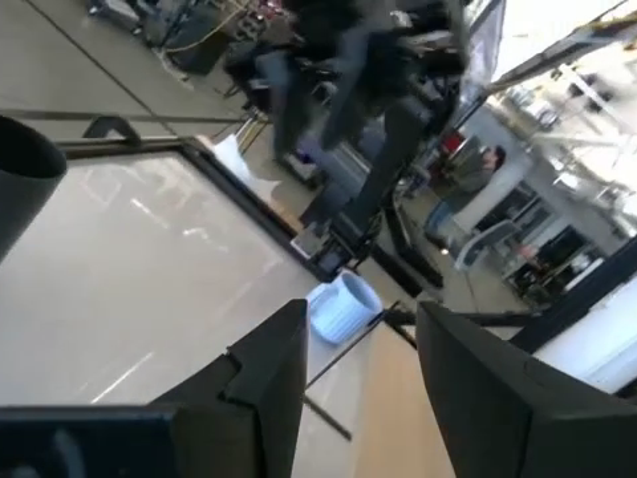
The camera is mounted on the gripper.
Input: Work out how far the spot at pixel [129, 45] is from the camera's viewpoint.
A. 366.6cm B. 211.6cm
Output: A.
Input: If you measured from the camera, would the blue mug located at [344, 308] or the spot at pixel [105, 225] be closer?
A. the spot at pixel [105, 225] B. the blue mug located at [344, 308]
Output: A.
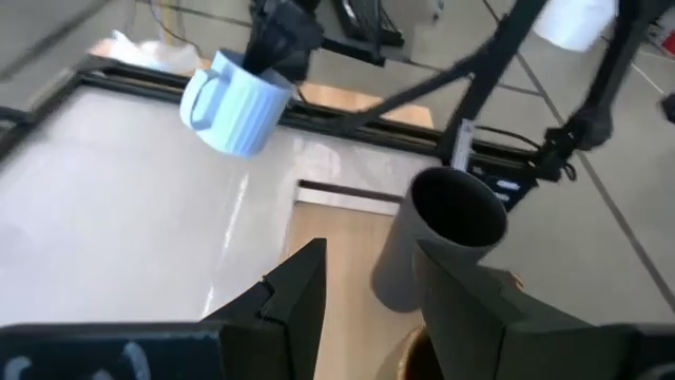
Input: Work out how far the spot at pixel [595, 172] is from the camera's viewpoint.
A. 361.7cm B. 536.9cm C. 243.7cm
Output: C.
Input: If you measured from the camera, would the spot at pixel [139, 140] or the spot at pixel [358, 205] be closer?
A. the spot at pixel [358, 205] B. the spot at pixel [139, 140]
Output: A.
